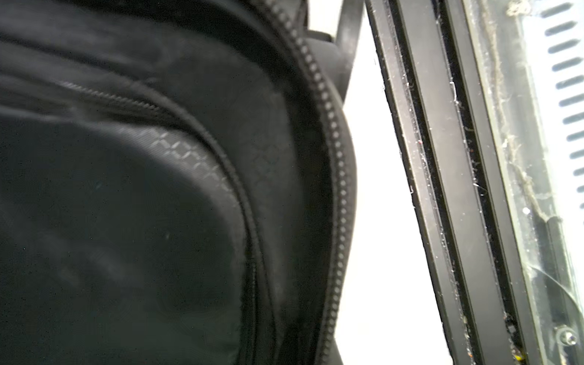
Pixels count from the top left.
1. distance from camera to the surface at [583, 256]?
Somewhere near 152 mm.
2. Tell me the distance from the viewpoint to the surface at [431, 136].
About 166 mm.
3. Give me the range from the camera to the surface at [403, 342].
Maybe 183 mm.
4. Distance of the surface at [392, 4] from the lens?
168 mm from the camera.
